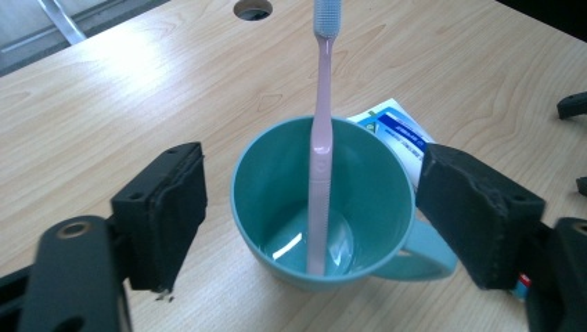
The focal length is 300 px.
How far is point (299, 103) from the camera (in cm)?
30.0
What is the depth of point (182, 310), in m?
0.206
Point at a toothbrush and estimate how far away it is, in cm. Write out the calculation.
Location: (320, 139)
Edges: (311, 137), (333, 138)
Size in pixels = √((333 - 311)² + (138 - 137)²) = 22 px
Actual size ≈ 1.2 cm
Distance = focal length × actual size / size in pixels = 300 × 1.2 / 22 = 16.4 cm
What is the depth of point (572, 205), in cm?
25.3
